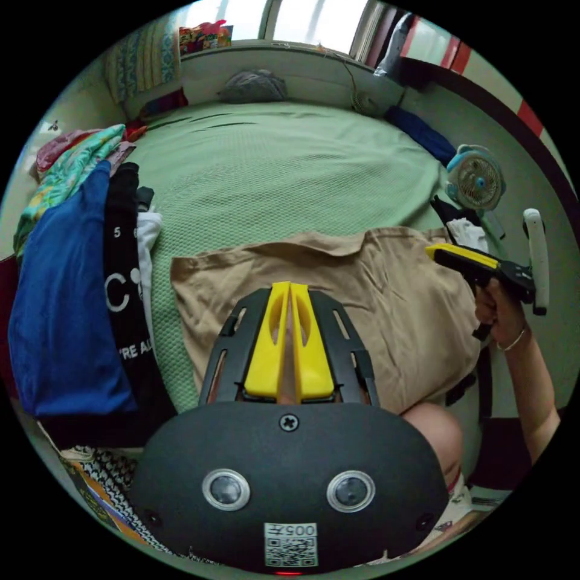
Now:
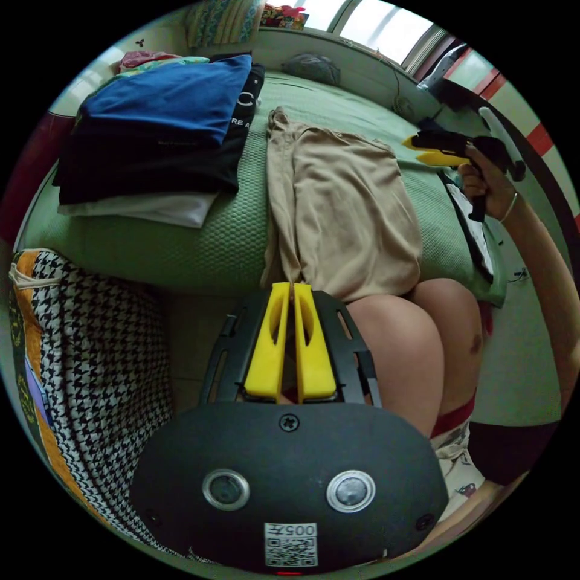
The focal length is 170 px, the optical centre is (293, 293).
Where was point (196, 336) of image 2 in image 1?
hidden
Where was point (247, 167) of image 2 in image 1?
[176, 384]
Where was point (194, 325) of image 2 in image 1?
hidden
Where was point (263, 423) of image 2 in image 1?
on the gripper
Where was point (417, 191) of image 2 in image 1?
[410, 280]
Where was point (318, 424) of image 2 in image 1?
on the gripper
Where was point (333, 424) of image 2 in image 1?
on the gripper
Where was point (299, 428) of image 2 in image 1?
on the gripper
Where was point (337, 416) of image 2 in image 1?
on the gripper
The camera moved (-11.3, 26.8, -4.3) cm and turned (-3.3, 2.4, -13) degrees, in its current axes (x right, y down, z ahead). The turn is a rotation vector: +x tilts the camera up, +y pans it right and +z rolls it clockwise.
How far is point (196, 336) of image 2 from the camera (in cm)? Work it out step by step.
Same point in image 1: hidden, so can't triangulate
Depth ≈ 54.0 cm
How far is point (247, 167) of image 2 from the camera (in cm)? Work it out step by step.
Same point in image 1: (176, 384)
Lens distortion: too large to triangulate
Depth ≈ 21.7 cm
